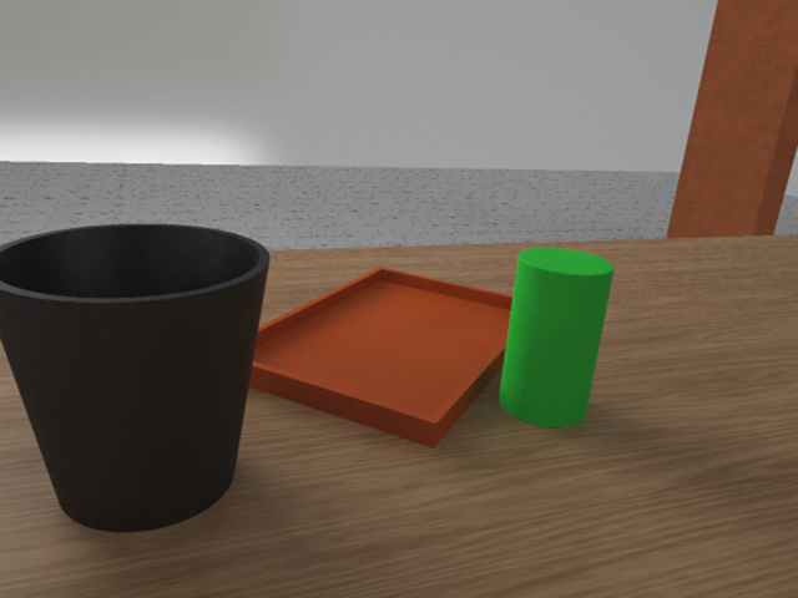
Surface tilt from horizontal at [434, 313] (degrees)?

0

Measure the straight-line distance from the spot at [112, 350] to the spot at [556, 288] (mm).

158

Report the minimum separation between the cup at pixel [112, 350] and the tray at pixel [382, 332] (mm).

39

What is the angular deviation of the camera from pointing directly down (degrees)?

70

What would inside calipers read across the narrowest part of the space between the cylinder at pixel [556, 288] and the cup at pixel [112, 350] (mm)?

104

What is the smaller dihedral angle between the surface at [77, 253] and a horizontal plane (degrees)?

81

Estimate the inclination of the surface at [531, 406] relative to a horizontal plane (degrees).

90

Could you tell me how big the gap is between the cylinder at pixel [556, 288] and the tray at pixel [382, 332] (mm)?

8

